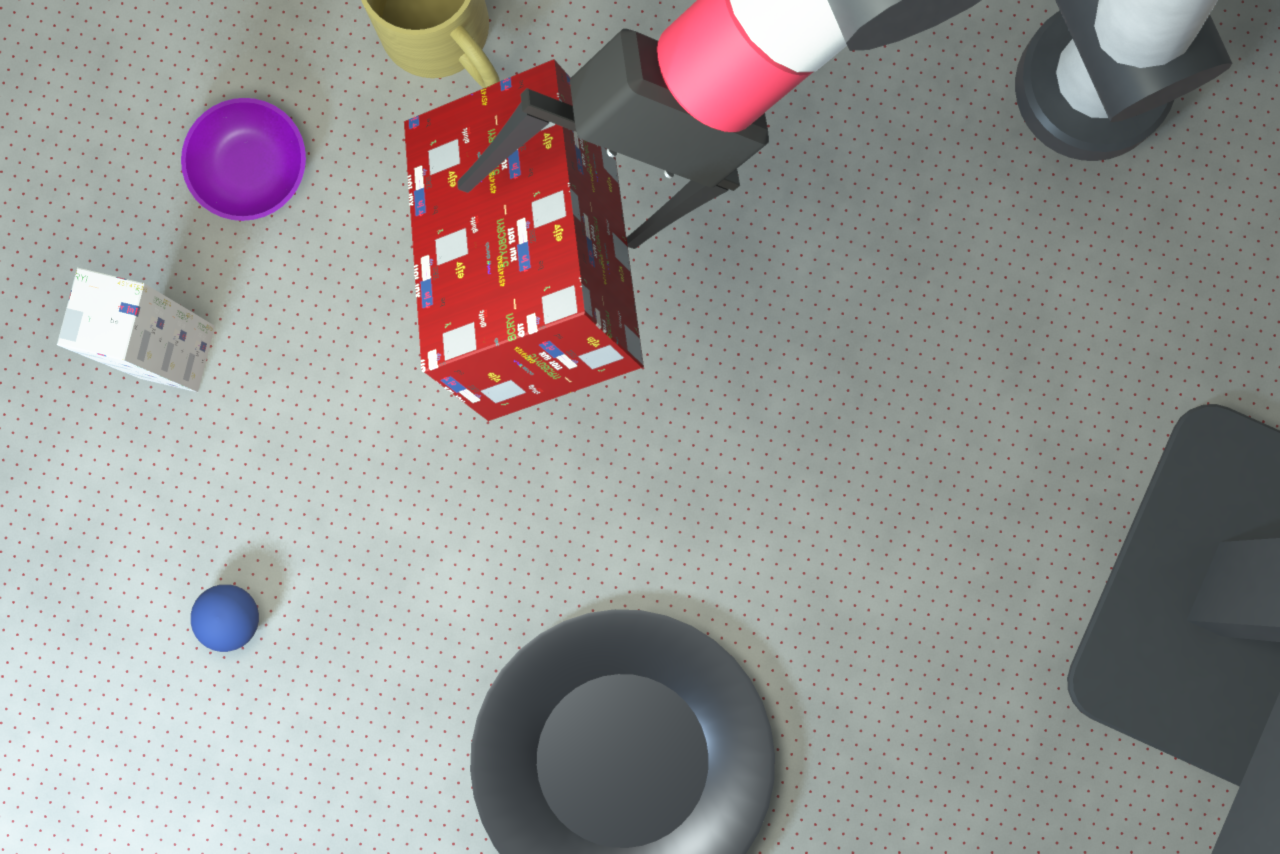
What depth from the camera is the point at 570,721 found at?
1.229 meters

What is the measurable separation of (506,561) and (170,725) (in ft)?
0.785

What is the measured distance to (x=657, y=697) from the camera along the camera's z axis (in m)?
1.231

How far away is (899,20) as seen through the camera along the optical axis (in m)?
0.783

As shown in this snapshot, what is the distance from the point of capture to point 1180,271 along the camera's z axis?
4.124 ft

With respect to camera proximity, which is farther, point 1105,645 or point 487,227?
point 1105,645

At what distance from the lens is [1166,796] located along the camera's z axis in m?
1.230

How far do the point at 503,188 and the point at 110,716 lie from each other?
50.3 cm

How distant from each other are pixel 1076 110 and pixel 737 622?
394 millimetres

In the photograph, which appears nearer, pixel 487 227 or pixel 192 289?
pixel 487 227

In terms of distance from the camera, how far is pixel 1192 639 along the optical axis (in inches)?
48.34

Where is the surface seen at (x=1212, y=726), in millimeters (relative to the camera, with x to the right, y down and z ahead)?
(365, 191, 1223)

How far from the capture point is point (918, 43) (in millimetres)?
1269

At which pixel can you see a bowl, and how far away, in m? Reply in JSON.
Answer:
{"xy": [243, 159], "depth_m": 1.258}

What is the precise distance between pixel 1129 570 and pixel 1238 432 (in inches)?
4.50

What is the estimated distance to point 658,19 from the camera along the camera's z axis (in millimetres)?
1270

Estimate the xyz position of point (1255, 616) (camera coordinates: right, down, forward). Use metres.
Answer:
(0.352, 0.108, 1.098)
